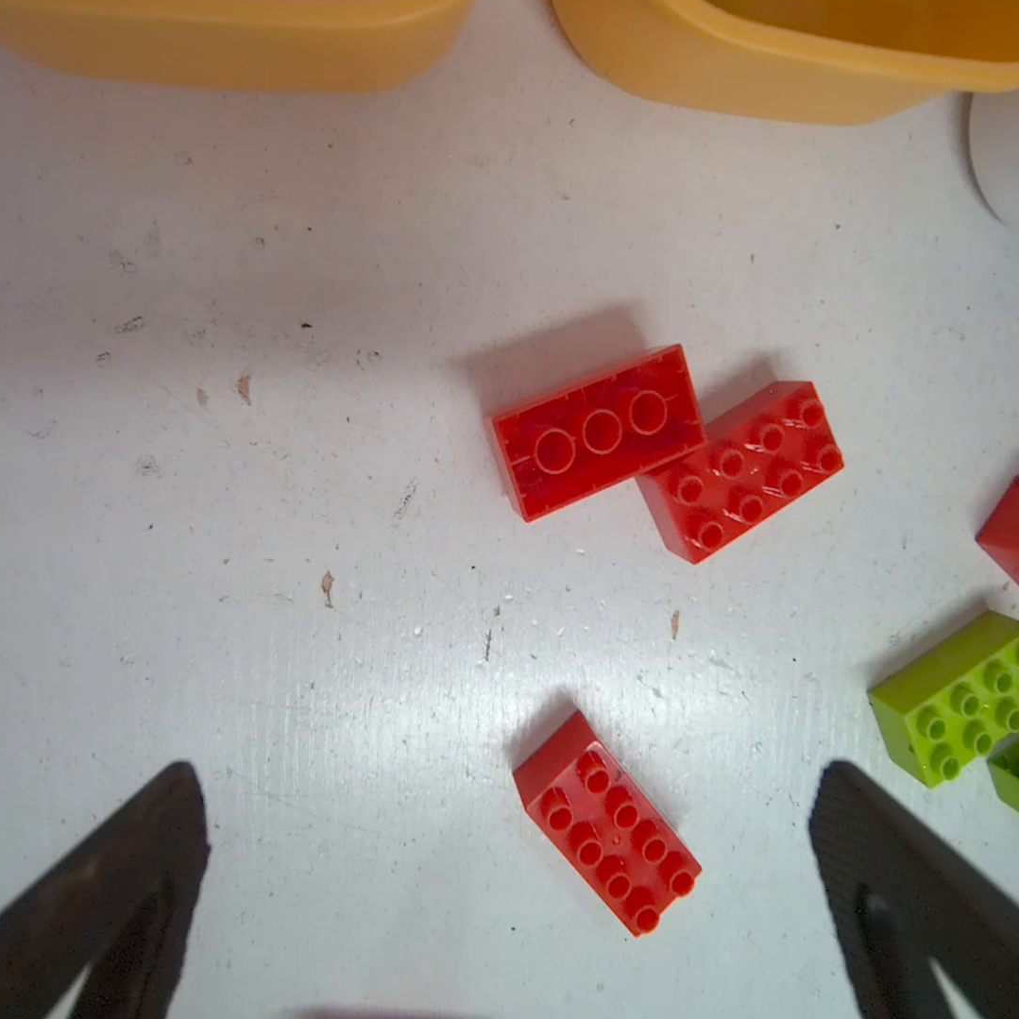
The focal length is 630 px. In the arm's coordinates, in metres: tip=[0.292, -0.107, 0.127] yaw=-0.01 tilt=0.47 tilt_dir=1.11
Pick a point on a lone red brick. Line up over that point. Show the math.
Lone red brick: pixel (606, 823)
Spot straight below the gripper: (427, 590)
Offset right in the picture ≈ 0.057 m
Offset up in the picture ≈ -0.073 m
Picture right, in the arm's axes = (cos(yaw), sin(yaw)) = (cos(-0.01), sin(-0.01)) = (1.000, -0.010)
Picture up, in the arm's axes = (-sin(yaw), cos(yaw)) = (0.010, 1.000)
Move = offset right × picture right + offset up × picture up = 0.057 × (1.000, -0.010) + (-0.073) × (0.010, 1.000) = (0.056, -0.074) m
Goal = tip + move = (0.292, -0.107) + (0.056, -0.074) = (0.348, -0.181) m
Length of the move = √(0.056² + (-0.074)²) = 0.093 m
Lined up to begin with (within 0.02 m)? 0.093 ≥ 0.02, so no
